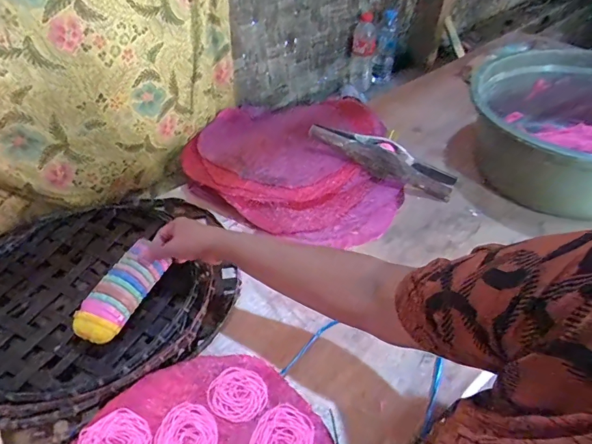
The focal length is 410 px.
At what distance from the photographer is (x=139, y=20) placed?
720 mm

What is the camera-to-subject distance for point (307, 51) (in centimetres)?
117.0

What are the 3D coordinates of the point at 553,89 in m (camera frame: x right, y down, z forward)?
(0.596, -0.308, 0.941)

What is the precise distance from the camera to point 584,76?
2.998 feet

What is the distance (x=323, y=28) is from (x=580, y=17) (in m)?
1.228

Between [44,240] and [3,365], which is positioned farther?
[44,240]

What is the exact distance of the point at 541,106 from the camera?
956mm

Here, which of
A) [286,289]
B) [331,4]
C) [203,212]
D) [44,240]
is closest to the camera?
[286,289]

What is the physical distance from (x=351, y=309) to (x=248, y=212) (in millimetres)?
372

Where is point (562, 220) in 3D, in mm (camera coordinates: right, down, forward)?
(531, -3, 808)

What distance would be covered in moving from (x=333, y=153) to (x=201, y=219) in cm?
31.1

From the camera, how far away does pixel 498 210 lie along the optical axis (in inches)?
32.41

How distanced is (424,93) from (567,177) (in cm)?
53.2

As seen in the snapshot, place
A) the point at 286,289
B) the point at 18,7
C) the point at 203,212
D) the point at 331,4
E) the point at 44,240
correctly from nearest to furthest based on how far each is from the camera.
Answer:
the point at 286,289, the point at 18,7, the point at 44,240, the point at 203,212, the point at 331,4

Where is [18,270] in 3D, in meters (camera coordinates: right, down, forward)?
(-0.460, 0.081, 0.674)

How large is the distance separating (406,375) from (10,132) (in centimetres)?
74.6

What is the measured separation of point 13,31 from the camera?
24.27 inches

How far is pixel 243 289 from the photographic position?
697mm

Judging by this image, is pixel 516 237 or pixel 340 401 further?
pixel 516 237

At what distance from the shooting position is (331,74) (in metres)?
1.249

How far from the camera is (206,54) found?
88.9 cm

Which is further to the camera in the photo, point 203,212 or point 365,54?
point 365,54

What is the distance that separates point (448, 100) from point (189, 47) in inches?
28.91
